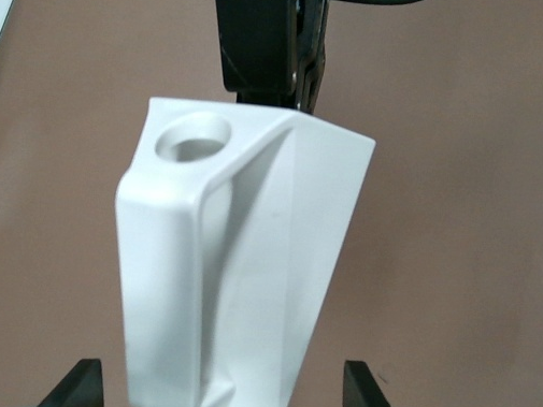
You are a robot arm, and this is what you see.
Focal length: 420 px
point (183,257) range from camera	0.148m
point (174,59) camera range	0.631m
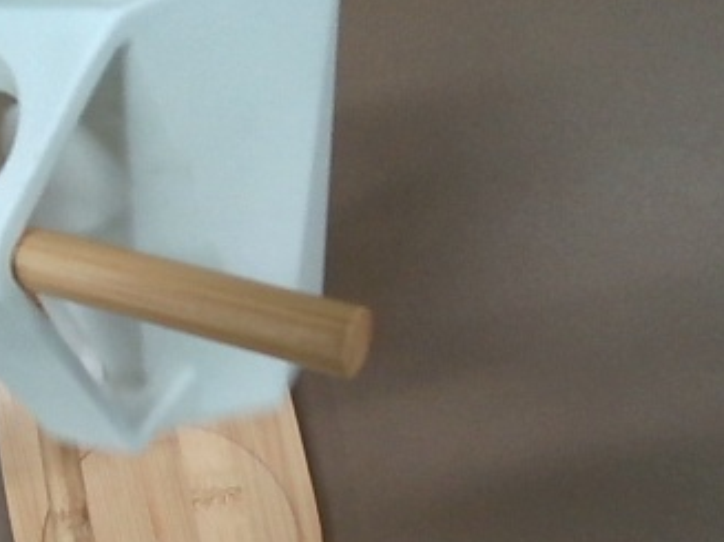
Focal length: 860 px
the thin peg @ (189,304) range from camera	0.114m
point (410,226) camera range	0.401m
